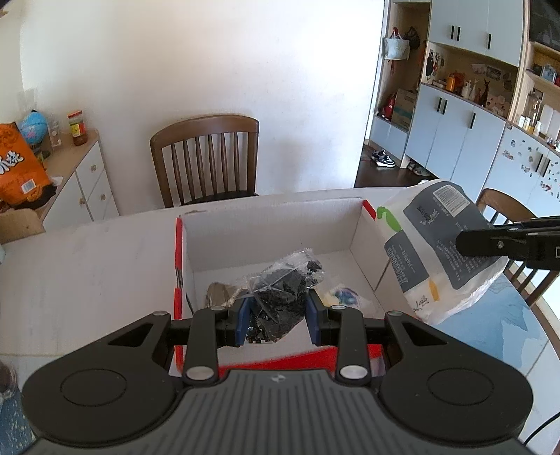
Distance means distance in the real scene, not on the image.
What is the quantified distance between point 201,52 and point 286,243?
2.844 ft

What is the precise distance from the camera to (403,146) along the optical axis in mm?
2441

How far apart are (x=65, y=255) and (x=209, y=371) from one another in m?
0.519

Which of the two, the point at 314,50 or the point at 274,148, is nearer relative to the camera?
the point at 314,50

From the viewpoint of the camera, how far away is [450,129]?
178.9cm

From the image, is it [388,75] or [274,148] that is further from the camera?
[388,75]

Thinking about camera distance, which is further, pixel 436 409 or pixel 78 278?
pixel 78 278

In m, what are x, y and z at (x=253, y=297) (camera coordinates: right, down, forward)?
(-0.012, 0.033, 0.132)

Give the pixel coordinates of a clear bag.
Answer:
[280, 298]

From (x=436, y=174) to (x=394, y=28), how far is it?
1.704m

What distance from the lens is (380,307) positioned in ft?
1.178

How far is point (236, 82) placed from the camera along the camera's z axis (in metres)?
0.931

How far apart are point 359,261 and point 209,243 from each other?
24.4cm

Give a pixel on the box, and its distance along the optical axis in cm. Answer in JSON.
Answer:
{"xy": [273, 223], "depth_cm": 37.6}

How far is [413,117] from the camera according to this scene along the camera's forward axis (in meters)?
2.160

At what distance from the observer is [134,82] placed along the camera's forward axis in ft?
2.574

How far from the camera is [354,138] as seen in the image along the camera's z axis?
1.269m

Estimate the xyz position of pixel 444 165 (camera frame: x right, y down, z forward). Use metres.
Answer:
(1.530, -0.620, 1.978)

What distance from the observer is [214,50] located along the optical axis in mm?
813
